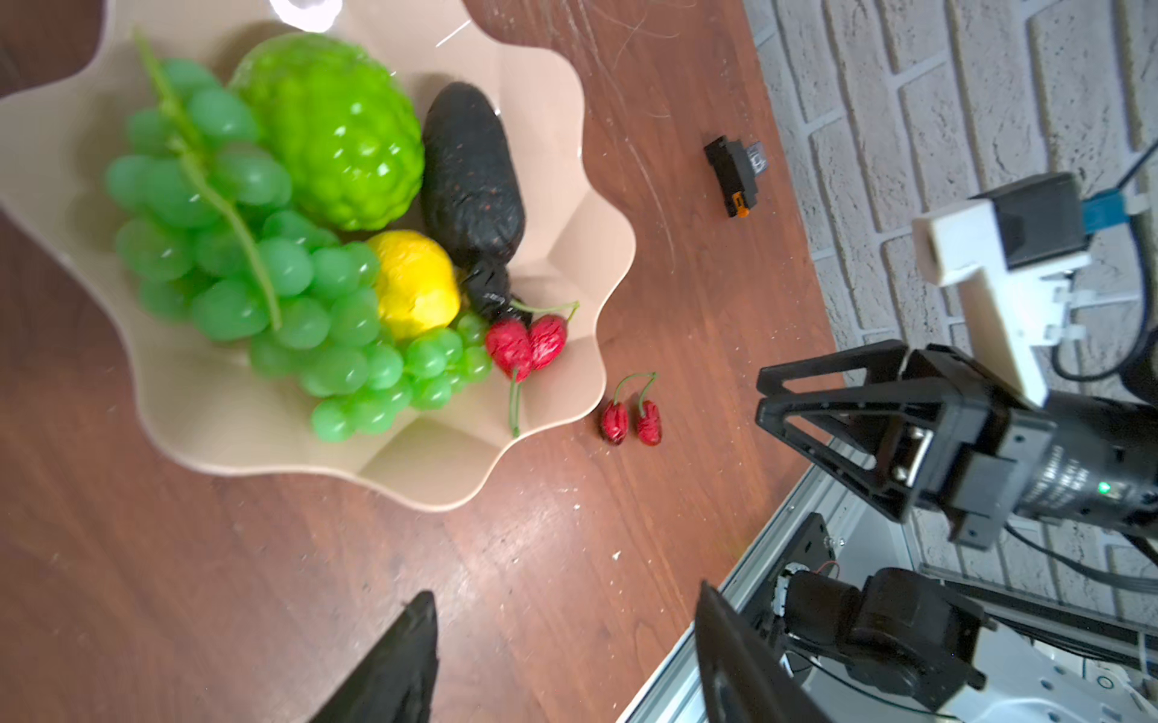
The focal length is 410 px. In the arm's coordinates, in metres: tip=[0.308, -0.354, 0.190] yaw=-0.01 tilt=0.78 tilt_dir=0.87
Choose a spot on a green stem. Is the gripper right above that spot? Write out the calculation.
Green stem: at (653, 375)
Spot straight below the gripper: (437, 517)
Offset right in the image ≈ 0.202 m
Offset up in the image ≈ 0.078 m
Image right, in the arm's axes = (cos(yaw), sin(yaw)) = (cos(-0.01), sin(-0.01)) = (1.000, -0.010)
Image up, in the arm's axes = (-sin(yaw), cos(yaw)) = (0.010, 1.000)
Move = offset right · image right + offset up · image up = 0.202 · (1.000, -0.010) + 0.078 · (0.010, 1.000) = (0.203, 0.076) m
Target = tip + move = (0.308, -0.354) + (0.203, 0.076) = (0.511, -0.278) m
Distance to move = √(0.203² + 0.076²) = 0.217 m
Lined up (within 0.02 m)? 0.217 ≥ 0.02, so no
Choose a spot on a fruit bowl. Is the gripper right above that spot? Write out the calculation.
Fruit bowl: at (227, 420)
Spot straight below the gripper: (437, 517)
Offset right in the image ≈ -0.079 m
Offset up in the image ≈ 0.041 m
Image right, in the arm's axes = (cos(yaw), sin(yaw)) = (cos(-0.01), sin(-0.01)) = (1.000, -0.010)
Image up, in the arm's axes = (-sin(yaw), cos(yaw)) = (0.010, 1.000)
Move = offset right · image right + offset up · image up = -0.079 · (1.000, -0.010) + 0.041 · (0.010, 1.000) = (-0.079, 0.042) m
Target = tip + move = (0.308, -0.354) + (-0.079, 0.042) = (0.229, -0.312) m
Distance to move = √((-0.079)² + 0.042²) = 0.089 m
Lined up (within 0.02 m)? 0.089 ≥ 0.02, so no
